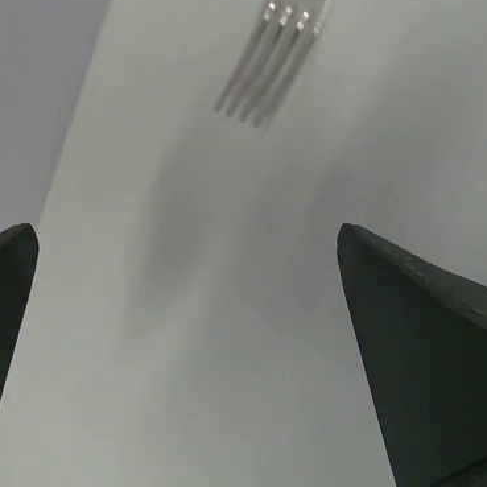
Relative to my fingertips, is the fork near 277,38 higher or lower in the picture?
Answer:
Higher.
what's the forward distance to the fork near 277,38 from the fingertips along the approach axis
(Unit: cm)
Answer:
Around 8.4 cm.
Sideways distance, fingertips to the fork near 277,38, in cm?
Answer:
Right: 3.4 cm.
